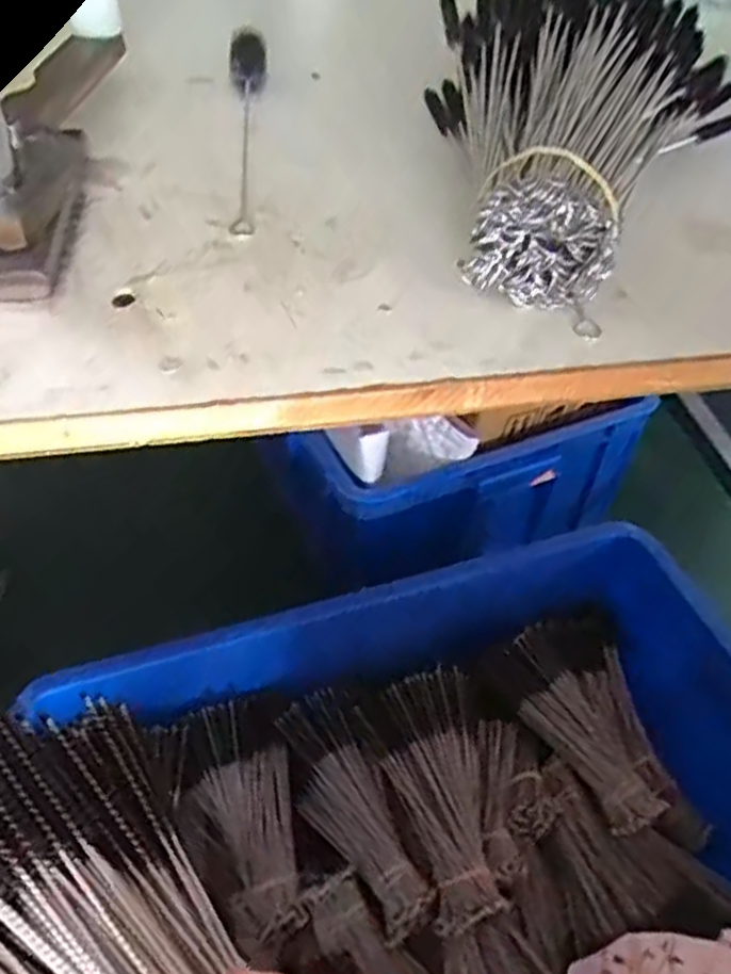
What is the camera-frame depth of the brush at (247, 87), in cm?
36.3
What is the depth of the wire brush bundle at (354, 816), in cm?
66.3
